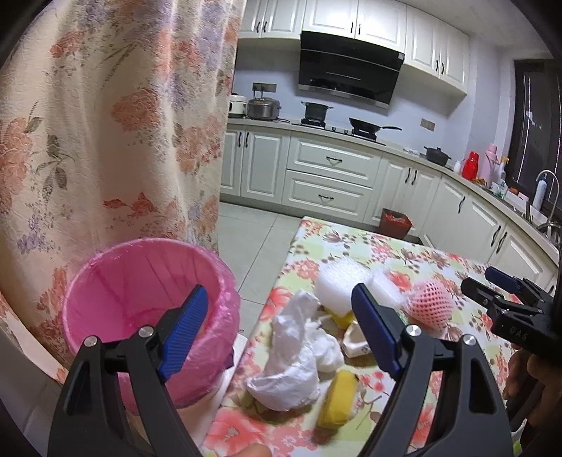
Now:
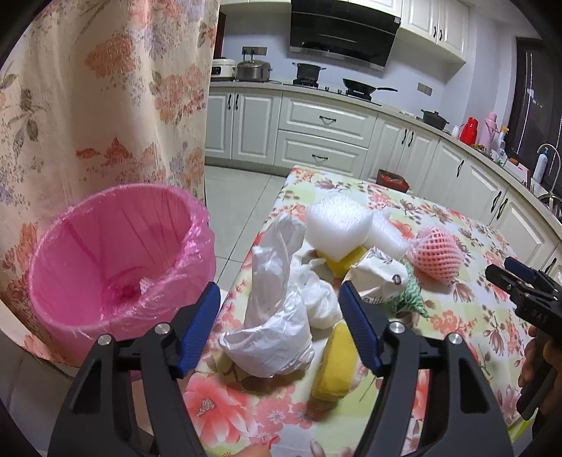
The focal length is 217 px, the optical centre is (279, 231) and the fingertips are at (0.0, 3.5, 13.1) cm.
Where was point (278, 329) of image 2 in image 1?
[294, 376]
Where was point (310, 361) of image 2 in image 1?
[317, 398]
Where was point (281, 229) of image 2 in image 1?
[299, 303]
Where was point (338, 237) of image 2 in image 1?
[343, 299]
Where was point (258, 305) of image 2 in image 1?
[279, 358]
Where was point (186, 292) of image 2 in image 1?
[217, 345]
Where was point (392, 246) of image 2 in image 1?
[390, 301]
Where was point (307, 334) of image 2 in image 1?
[316, 378]
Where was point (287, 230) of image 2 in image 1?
[303, 303]
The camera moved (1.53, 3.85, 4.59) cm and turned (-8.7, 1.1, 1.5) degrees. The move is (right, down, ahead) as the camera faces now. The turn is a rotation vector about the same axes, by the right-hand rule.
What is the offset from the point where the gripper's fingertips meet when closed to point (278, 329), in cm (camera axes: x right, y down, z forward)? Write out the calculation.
Same point in image 1: (294, 376)
Lens distortion: too large to triangulate
Depth by eye ≈ 15.0 cm
Right of the camera ≈ -0.1 cm
Down from the camera ≈ 7.3 cm
Offset = (right, down, depth) - fingertips = (-0.1, 7.3, 15.0) - (0.0, 3.5, 13.1) = (-0.1, 3.8, 1.9) cm
Between the fingers? no
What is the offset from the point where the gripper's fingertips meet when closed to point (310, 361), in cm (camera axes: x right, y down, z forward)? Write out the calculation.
Same point in image 1: (317, 398)
Lens distortion: too large to triangulate
Depth by eye ≈ 16.7 cm
Right of the camera ≈ 2.7 cm
Down from the camera ≈ 11.5 cm
Offset = (right, down, depth) - fingertips = (2.7, 11.5, 16.7) - (0.0, 3.5, 13.1) = (2.7, 8.0, 3.6) cm
Between the fingers? no
